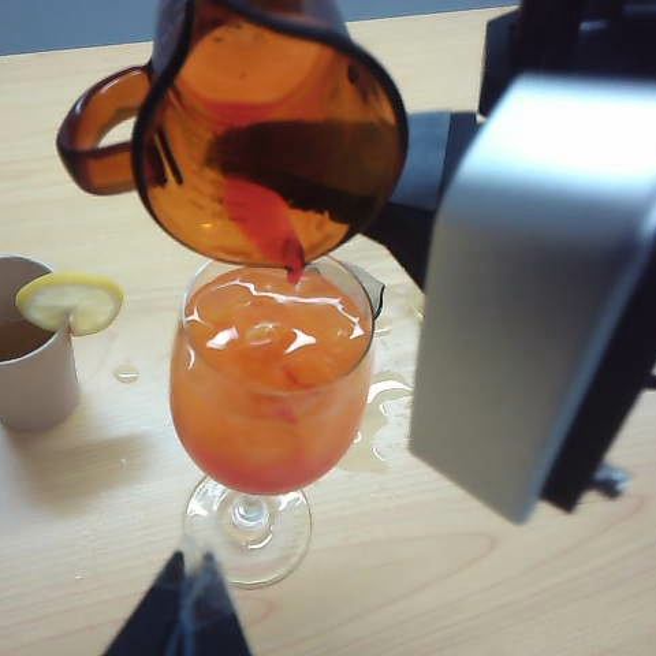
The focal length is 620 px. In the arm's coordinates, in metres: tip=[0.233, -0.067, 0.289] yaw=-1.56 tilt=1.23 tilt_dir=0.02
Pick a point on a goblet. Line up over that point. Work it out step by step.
Goblet: pixel (267, 369)
Going straight down, the gripper lands: below the image
Error right in the image ≈ 0.013 m
Error up in the image ≈ 0.090 m
Image right, in the arm's axes = (cos(yaw), sin(yaw)) = (cos(-1.56), sin(-1.56)) = (0.011, -1.000)
Image up, in the arm's axes = (-sin(yaw), cos(yaw)) = (1.000, 0.011)
Move = error right * image right + error up * image up = 0.013 * (0.011, -1.000) + 0.090 * (1.000, 0.011) = (0.090, -0.012) m
Target = tip + move = (0.233, -0.067) + (0.090, -0.012) = (0.323, -0.079) m
Distance to move = sqrt(0.090^2 + (-0.012)^2) = 0.091 m
Lined up to begin with (within 0.02 m)? 0.091 >= 0.02, so no
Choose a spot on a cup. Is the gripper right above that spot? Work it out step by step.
Cup: pixel (267, 129)
Going straight down, the gripper lands: below the image
Error right in the image ≈ 0.011 m
Error up in the image ≈ 0.097 m
Image right, in the arm's axes = (cos(yaw), sin(yaw)) = (cos(-1.56), sin(-1.56)) = (0.011, -1.000)
Image up, in the arm's axes = (-sin(yaw), cos(yaw)) = (1.000, 0.011)
Move = error right * image right + error up * image up = 0.011 * (0.011, -1.000) + 0.097 * (1.000, 0.011) = (0.097, -0.010) m
Target = tip + move = (0.233, -0.067) + (0.097, -0.010) = (0.330, -0.077) m
Distance to move = sqrt(0.097^2 + (-0.010)^2) = 0.098 m
Lined up (within 0.02 m)? 0.098 >= 0.02, so no
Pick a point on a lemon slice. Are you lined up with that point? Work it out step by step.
Lemon slice: pixel (71, 297)
Going straight down, the gripper lands: below the image
Error right in the image ≈ -0.087 m
Error up in the image ≈ 0.191 m
Image right, in the arm's axes = (cos(yaw), sin(yaw)) = (cos(-1.56), sin(-1.56)) = (0.011, -1.000)
Image up, in the arm's axes = (-sin(yaw), cos(yaw)) = (1.000, 0.011)
Move = error right * image right + error up * image up = -0.087 * (0.011, -1.000) + 0.191 * (1.000, 0.011) = (0.190, 0.089) m
Target = tip + move = (0.233, -0.067) + (0.190, 0.089) = (0.423, 0.022) m
Distance to move = sqrt(0.190^2 + 0.089^2) = 0.210 m
Lined up (within 0.02 m)? 0.210 >= 0.02, so no
